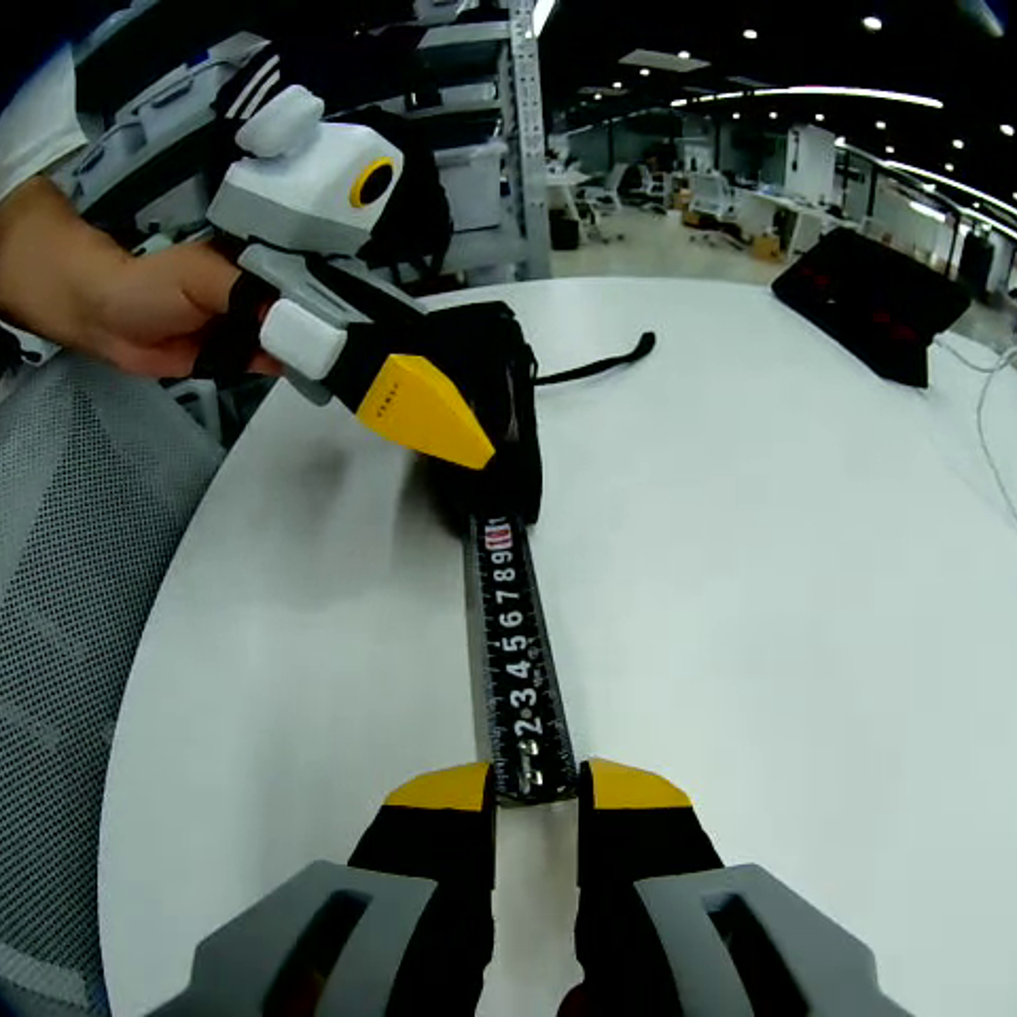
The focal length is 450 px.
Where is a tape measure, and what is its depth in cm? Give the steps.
Position in the image: (513, 655)
Edges: (475, 666), (550, 651)
Span in pixels = sqrt((550 - 475)^2 + (666 - 651)^2) = 76 px
True span: about 2.3 cm
Distance = focal length * true span / span in pixels = 450 * 2.3 / 76 = 13.6 cm
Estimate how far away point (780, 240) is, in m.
2.890
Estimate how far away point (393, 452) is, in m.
0.247
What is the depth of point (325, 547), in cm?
20.1
